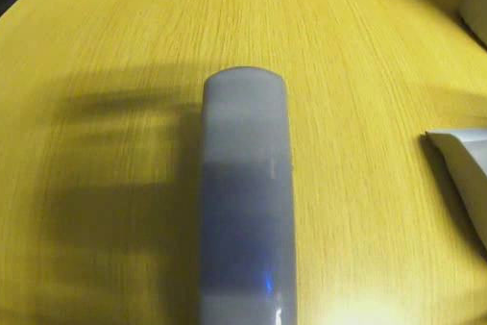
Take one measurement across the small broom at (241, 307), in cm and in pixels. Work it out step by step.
Actual size ≈ 3.3 cm
Opposite edges: (199, 307), (296, 307)
Size in the image = 296 - 199 = 97 px
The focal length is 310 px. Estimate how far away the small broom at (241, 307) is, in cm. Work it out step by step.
Distance from the camera = focal length · actual size / size in the image = 310 · 3.3 / 97 = 10.5 cm
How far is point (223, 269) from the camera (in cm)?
10.1
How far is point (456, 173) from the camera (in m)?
0.172
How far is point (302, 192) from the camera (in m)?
0.170
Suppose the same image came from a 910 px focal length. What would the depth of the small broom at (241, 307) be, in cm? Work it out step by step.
Distance from the camera = focal length · actual size / size in the image = 910 · 3.3 / 97 = 31.0 cm
